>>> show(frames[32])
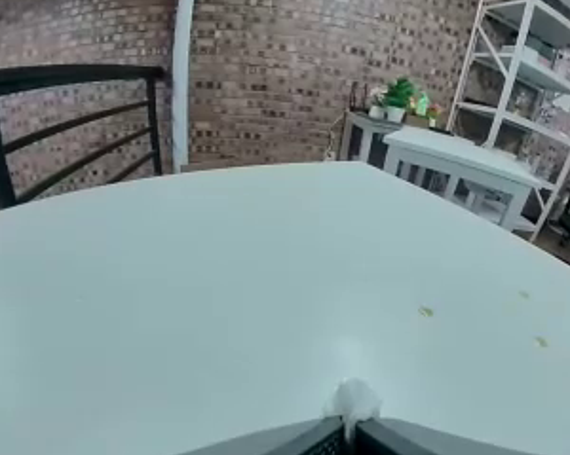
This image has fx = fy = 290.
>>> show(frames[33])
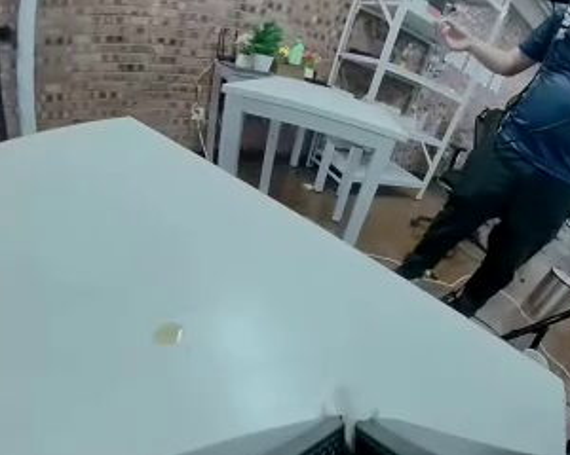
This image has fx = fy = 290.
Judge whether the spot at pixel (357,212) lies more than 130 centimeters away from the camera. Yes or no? No.
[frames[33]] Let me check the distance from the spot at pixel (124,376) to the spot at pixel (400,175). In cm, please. About 276.0 centimeters.
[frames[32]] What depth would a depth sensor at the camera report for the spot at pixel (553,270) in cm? About 22.8 centimeters.
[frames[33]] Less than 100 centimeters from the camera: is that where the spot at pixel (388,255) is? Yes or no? No.
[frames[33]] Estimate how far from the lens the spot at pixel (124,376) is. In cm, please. About 11.0 centimeters.
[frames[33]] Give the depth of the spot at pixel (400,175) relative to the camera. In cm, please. About 256.2 centimeters.
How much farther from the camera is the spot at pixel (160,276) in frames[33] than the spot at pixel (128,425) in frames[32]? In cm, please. 5.4 centimeters.
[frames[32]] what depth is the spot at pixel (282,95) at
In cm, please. About 215.3 centimeters.
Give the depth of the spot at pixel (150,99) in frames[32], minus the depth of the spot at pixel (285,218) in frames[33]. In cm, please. 168.4 centimeters.
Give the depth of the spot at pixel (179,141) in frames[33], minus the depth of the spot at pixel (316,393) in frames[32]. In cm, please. 208.9 centimeters.
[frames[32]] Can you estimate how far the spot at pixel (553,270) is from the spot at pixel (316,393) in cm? About 30.1 centimeters.
